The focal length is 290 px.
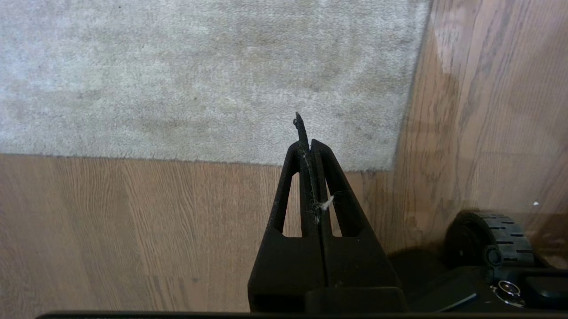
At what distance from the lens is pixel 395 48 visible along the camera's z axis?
16.63 inches

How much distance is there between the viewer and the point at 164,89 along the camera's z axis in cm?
46.0

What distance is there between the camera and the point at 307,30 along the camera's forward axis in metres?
0.42

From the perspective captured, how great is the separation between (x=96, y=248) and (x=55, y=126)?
272 millimetres

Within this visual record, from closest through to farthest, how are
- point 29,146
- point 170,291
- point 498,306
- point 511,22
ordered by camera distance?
point 498,306 < point 511,22 < point 29,146 < point 170,291

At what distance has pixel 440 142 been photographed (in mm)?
493

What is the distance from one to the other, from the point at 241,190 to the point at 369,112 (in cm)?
26.7

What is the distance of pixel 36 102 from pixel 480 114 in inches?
29.13

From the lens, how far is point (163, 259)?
2.017 ft

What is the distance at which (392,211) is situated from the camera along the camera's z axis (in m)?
0.55

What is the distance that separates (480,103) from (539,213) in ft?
0.87

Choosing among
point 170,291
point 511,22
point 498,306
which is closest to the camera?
point 498,306

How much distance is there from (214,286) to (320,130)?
1.394 feet

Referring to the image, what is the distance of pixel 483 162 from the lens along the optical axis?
50.3cm

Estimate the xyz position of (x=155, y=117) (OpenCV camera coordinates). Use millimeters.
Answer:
(-214, -79, 479)

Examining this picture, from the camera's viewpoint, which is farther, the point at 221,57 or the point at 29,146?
the point at 29,146

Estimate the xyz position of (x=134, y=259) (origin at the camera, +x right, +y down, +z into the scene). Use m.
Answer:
(-0.324, 0.205, 0.620)

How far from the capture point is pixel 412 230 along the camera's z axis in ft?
1.86

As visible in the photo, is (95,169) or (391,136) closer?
(391,136)

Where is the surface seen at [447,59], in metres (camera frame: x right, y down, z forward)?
(0.249, -0.162, 0.438)

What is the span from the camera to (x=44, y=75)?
460 millimetres

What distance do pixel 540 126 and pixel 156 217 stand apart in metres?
0.71

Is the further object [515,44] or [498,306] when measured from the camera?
[515,44]
